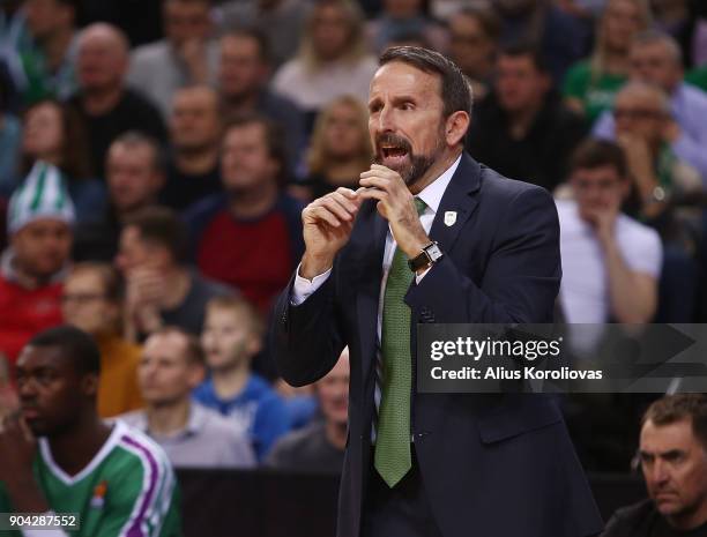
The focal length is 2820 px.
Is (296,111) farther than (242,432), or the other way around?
(296,111)

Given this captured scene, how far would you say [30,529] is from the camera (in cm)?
812

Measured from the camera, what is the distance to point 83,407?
345 inches

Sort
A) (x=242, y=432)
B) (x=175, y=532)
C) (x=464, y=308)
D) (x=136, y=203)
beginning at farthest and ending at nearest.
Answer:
(x=136, y=203) > (x=242, y=432) > (x=175, y=532) > (x=464, y=308)

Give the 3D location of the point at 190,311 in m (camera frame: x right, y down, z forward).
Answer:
(-0.80, 0.21, 13.83)

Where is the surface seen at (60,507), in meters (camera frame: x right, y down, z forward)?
(-0.88, 0.72, 8.50)

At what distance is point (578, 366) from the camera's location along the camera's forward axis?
21.4ft

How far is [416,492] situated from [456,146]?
2.60ft

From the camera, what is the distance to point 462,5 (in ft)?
66.4

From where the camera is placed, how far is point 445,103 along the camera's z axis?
20.2 feet

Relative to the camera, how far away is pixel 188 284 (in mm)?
13969

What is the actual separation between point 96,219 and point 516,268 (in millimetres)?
9903

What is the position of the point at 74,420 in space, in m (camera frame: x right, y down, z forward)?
(-0.86, 0.47, 8.69)

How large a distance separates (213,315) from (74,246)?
2.18m

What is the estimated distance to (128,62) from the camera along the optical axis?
739 inches

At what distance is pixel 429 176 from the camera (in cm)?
624

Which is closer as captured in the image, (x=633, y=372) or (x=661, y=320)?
(x=633, y=372)

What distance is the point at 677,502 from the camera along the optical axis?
8.37 metres

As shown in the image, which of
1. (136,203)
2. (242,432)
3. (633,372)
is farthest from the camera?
(136,203)

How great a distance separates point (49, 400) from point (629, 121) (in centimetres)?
640

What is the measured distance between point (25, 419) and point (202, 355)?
372 cm

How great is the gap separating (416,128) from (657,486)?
2.67m

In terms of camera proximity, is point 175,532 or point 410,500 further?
point 175,532
